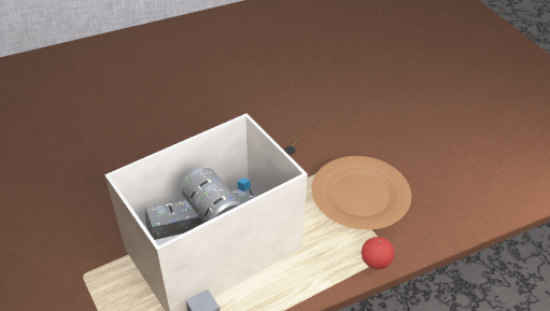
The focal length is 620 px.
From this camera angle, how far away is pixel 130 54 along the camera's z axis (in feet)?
5.717

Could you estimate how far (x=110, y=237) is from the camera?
1.287 meters

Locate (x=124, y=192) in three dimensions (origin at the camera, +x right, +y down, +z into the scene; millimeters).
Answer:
(-280, 68, 1156)

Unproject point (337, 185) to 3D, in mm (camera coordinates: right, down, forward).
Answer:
(140, 68, 1392)

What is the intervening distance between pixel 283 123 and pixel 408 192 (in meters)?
0.364

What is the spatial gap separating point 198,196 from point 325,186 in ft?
1.189

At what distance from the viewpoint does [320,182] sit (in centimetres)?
138.6

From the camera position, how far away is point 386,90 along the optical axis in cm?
164.2

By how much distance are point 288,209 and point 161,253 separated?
0.858ft

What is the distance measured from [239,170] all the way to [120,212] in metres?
0.286

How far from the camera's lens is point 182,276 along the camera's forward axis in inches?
42.48

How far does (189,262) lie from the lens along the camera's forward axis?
106.7 cm

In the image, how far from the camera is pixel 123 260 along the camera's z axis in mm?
1244

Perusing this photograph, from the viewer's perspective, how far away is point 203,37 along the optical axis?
1.806 meters

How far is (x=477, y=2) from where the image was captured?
6.429 feet

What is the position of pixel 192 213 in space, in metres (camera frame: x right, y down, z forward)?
(-0.156, 0.109, 1.167)
